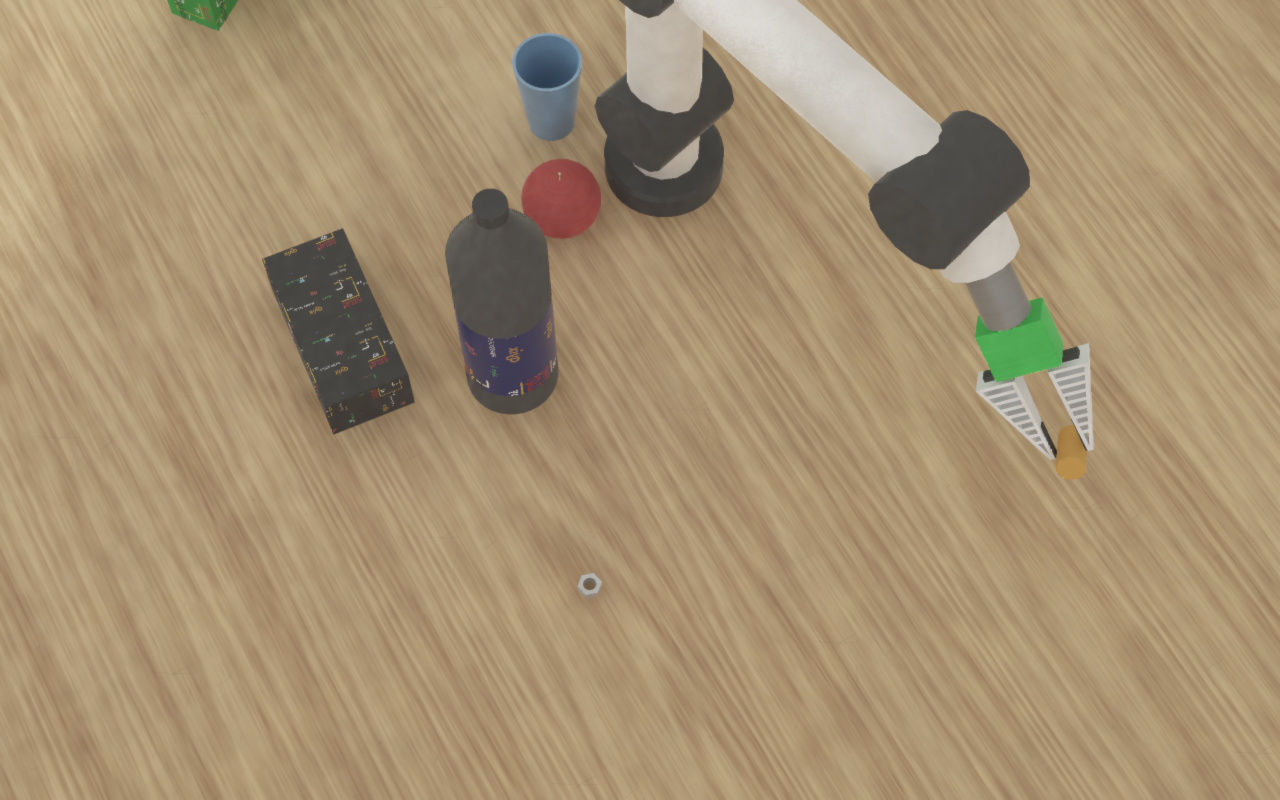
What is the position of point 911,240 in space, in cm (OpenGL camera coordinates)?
(22.3, 13.1, -175.8)

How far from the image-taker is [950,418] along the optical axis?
2023 millimetres

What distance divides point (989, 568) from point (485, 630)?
46.2 cm

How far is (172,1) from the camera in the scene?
2.208 meters

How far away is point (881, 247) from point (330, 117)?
57.2 centimetres

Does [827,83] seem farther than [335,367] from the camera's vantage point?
No

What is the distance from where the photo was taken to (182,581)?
195.6cm

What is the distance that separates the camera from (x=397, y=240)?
2111mm

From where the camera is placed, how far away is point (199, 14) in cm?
220.7

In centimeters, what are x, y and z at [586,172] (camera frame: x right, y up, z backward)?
(-5.2, 22.0, -207.2)

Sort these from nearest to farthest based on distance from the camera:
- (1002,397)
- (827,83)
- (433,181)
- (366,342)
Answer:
(827,83) < (1002,397) < (366,342) < (433,181)

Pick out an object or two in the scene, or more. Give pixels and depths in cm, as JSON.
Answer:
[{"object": "cylinder", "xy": [1070, 454], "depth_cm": 188.1}, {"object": "box", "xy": [339, 331], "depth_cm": 199.9}]

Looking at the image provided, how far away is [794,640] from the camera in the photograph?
6.324 feet

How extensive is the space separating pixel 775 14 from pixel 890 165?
15.8 centimetres

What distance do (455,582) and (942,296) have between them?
54.8cm

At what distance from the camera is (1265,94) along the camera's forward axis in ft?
7.152

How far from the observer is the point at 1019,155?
68.27 inches

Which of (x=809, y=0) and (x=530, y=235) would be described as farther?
(x=809, y=0)
